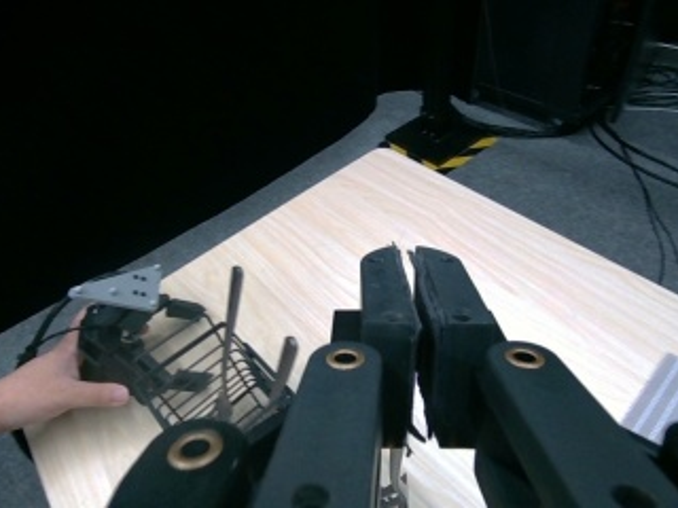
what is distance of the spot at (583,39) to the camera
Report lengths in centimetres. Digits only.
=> 150
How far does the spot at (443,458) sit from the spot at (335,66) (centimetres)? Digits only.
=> 137
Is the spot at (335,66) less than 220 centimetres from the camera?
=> yes
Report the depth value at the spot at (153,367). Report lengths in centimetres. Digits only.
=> 45
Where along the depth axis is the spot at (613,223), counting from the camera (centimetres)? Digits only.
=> 141
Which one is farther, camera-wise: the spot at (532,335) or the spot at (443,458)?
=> spot at (532,335)
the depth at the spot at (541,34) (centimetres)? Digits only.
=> 159
